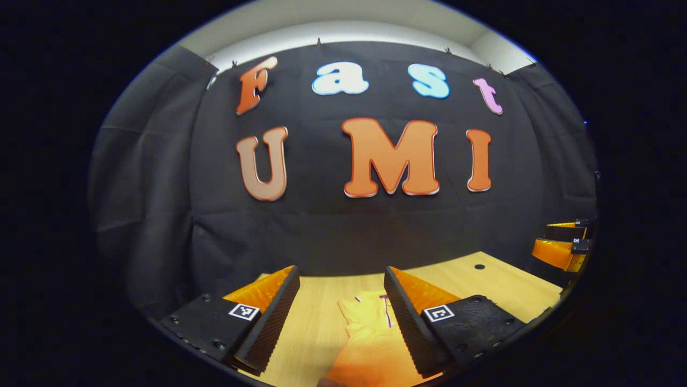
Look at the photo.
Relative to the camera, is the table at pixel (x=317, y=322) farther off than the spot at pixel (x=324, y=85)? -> no
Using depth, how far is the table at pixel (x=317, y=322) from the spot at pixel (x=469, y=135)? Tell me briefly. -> Straight-line distance, the table at pixel (x=317, y=322) to the spot at pixel (x=469, y=135): 100.5 centimeters.
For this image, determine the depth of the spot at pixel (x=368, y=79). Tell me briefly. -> In camera coordinates, the spot at pixel (x=368, y=79) has a depth of 55.0 centimeters.
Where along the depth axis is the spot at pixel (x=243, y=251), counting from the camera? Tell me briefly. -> The spot at pixel (x=243, y=251) sits 68.6 centimeters from the camera.
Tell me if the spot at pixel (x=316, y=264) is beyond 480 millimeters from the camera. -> yes
